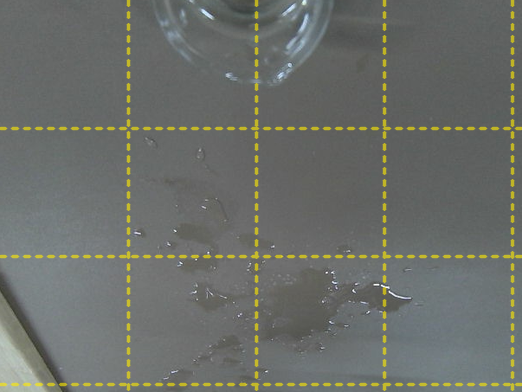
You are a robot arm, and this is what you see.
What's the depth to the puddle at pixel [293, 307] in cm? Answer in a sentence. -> The camera sees the puddle at pixel [293, 307] at a depth of 33.5cm.
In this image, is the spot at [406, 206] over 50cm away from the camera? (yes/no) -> no
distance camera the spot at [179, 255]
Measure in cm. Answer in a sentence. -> Looking through the camera, the spot at [179, 255] is about 28.8cm away.
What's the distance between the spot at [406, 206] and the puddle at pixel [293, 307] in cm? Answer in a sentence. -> The real-world distance between the spot at [406, 206] and the puddle at pixel [293, 307] is approximately 13.7cm.
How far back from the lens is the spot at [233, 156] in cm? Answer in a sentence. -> The distance between the camera and the spot at [233, 156] comes out to 22.6cm.
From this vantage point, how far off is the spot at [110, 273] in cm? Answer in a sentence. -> From the look of it, the spot at [110, 273] is 30.4cm from the camera.
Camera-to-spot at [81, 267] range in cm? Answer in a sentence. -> The range from the camera to the spot at [81, 267] is 29.8cm.
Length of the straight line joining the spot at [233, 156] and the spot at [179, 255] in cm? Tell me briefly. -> Straight-line distance, the spot at [233, 156] to the spot at [179, 255]: 10.0cm.
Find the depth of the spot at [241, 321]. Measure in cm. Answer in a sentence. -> In this image, the depth of the spot at [241, 321] is roughly 35.2cm.
